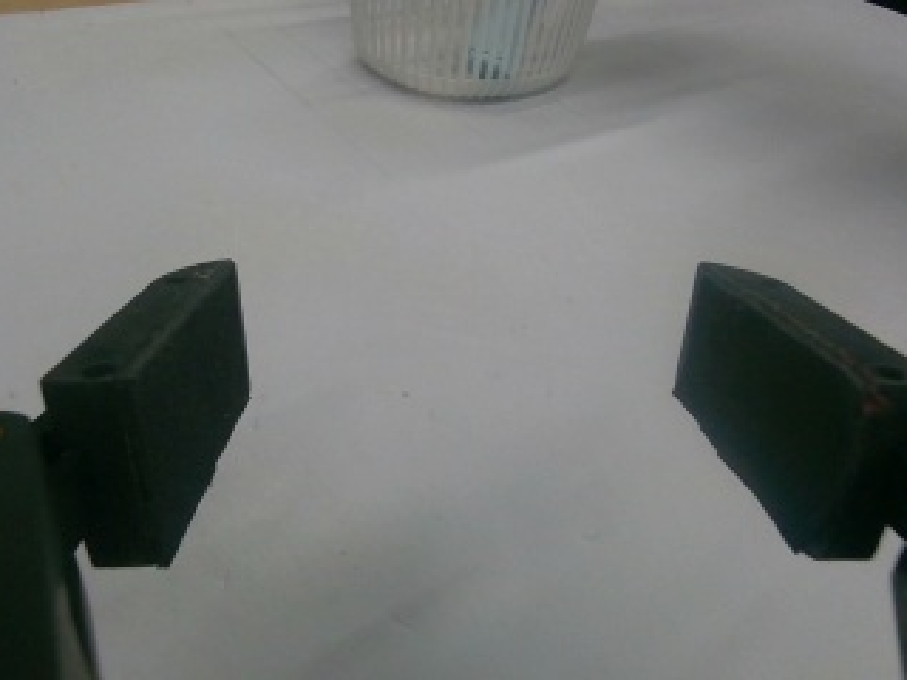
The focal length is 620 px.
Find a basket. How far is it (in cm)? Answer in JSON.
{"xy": [471, 46], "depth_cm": 28.5}
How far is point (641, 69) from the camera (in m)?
0.369
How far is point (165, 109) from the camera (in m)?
0.273
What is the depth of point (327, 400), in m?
0.170
